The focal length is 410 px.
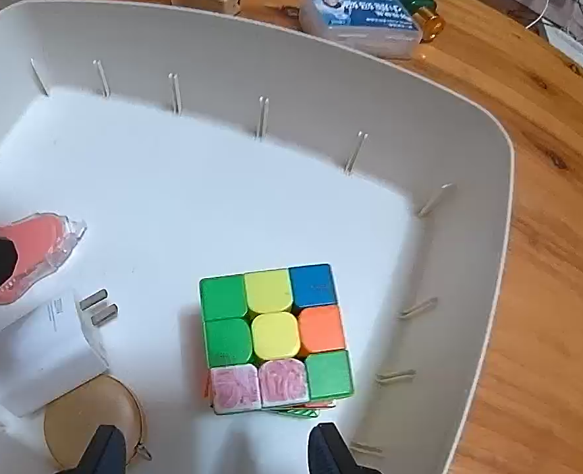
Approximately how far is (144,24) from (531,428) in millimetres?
321

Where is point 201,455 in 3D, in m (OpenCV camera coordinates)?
(-0.041, 0.104, 0.171)

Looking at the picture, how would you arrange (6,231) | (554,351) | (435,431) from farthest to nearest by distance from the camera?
(554,351) > (6,231) > (435,431)

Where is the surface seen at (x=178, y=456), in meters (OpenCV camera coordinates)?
(-0.053, 0.104, 0.169)

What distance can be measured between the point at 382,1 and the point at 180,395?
33.2 cm

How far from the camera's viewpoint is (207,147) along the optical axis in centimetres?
24.5

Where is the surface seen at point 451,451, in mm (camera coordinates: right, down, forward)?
(54, 64, 109)

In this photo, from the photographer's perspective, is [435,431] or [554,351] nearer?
[435,431]

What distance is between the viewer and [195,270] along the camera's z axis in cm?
21.1

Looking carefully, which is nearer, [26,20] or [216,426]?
[216,426]

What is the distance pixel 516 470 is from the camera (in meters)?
0.186

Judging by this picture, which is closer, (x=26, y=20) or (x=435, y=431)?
(x=435, y=431)

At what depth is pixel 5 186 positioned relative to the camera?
8.75 inches

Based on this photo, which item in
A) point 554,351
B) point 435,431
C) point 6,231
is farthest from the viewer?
point 554,351

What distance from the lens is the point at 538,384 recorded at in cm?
21.0

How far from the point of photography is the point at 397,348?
200 mm

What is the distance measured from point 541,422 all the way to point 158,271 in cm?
24.8

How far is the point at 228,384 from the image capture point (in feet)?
0.454

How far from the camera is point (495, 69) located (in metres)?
0.335

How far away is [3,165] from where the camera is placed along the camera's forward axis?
0.751ft

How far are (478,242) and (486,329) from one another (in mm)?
50

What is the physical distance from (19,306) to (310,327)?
0.164 meters

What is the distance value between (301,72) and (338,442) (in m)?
0.173
